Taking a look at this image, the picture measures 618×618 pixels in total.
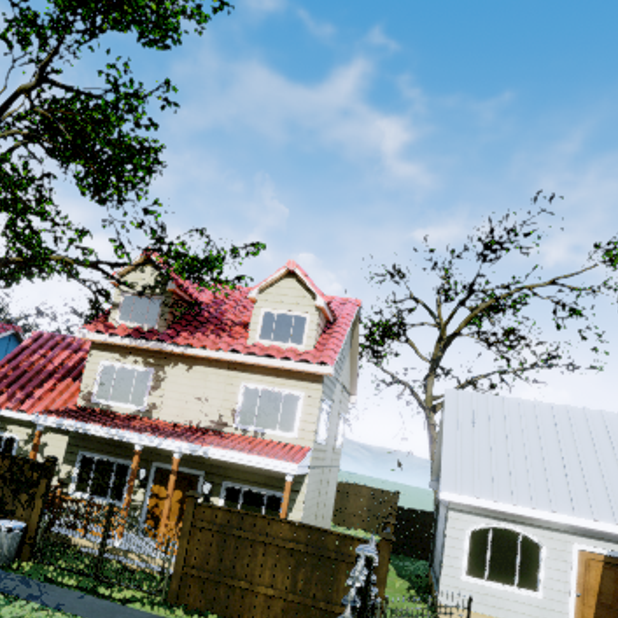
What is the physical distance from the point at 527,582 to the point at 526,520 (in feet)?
5.06

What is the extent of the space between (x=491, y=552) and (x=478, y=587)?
3.17 feet

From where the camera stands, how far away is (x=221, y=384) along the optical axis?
681 inches

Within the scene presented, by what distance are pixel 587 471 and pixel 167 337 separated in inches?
509

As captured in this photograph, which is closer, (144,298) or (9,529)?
(9,529)

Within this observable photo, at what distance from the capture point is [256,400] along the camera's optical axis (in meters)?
17.1

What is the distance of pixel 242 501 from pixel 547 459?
8.88 metres

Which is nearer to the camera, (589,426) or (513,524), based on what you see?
(513,524)

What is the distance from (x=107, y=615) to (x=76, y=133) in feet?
44.9

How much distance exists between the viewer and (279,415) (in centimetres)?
1679

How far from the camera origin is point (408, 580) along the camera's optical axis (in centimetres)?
1964

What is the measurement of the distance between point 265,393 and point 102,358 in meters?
5.76

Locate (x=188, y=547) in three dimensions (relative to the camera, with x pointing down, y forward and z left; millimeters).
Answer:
(5452, 12333, 2789)

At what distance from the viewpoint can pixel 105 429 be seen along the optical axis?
1538 centimetres

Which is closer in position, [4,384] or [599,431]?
[599,431]

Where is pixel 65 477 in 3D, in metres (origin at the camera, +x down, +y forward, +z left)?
(5.49, 17.29, 7.92)

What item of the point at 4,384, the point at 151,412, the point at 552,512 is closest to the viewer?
the point at 552,512

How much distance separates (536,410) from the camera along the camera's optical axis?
60.8 feet

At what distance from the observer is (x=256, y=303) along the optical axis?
1782cm

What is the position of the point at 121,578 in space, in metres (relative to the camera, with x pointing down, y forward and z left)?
(6.24, 12.33, 4.35)

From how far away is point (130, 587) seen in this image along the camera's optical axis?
40.1ft

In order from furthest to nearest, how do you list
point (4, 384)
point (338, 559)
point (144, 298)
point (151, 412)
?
point (4, 384) → point (144, 298) → point (151, 412) → point (338, 559)

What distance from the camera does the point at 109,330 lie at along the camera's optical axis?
18.1 meters
